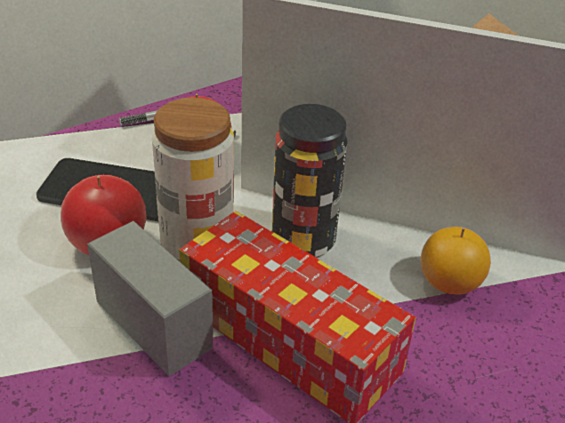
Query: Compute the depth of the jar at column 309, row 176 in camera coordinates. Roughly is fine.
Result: Around 668 mm
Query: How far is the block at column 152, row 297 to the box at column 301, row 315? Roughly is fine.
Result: Around 116 mm
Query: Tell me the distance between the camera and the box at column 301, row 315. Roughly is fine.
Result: Around 587 mm
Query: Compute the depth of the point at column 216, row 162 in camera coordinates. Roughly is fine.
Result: Around 643 mm
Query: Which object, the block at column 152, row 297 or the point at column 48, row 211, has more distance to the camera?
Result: The point at column 48, row 211
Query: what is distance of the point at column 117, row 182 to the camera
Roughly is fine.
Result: Around 704 mm
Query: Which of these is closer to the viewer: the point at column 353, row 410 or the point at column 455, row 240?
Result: The point at column 353, row 410
